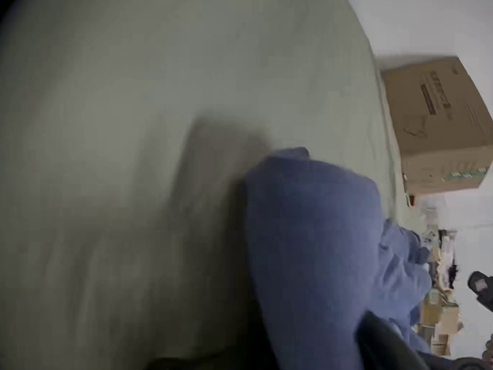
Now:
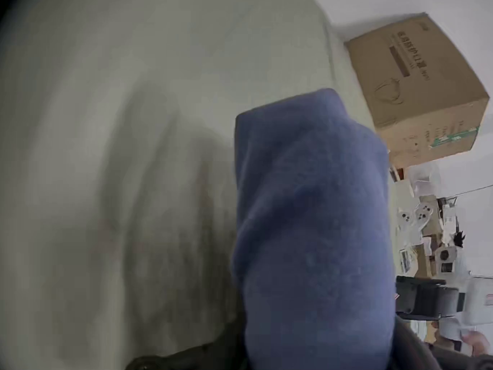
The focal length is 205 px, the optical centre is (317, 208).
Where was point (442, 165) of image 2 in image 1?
[449, 198]
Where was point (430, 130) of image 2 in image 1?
[445, 165]
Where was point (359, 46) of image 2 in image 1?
[395, 80]
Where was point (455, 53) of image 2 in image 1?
[478, 99]
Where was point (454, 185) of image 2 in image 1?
[458, 218]
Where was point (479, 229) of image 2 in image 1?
[474, 264]
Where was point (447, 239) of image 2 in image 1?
[443, 269]
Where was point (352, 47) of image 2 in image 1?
[388, 80]
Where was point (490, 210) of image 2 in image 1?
[487, 247]
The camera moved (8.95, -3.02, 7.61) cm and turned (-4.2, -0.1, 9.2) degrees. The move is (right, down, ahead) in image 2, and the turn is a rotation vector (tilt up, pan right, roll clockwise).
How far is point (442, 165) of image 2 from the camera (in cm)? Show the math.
In image 1: (449, 198)
Lens distortion: too large to triangulate
Estimated depth ≈ 227.7 cm
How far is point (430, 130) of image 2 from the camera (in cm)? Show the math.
In image 1: (445, 165)
Lens distortion: too large to triangulate
Estimated depth ≈ 75.1 cm
